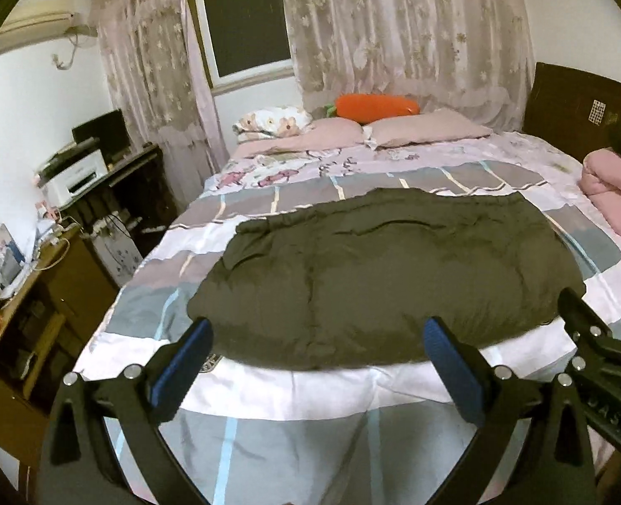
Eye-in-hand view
the bed at [274, 402] distance from the spot at pixel [432, 173] = 80 cm.
sensor-to-bed at [274, 402] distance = 31 cm.
the spot at pixel [432, 173] depth from viewpoint = 77 cm.
the spot at pixel [334, 178] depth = 83 cm.
farther object (the spot at pixel [392, 348] | the spot at pixel [116, 242]) = The spot at pixel [116, 242].
the spot at pixel [299, 257] depth estimate = 34 cm.
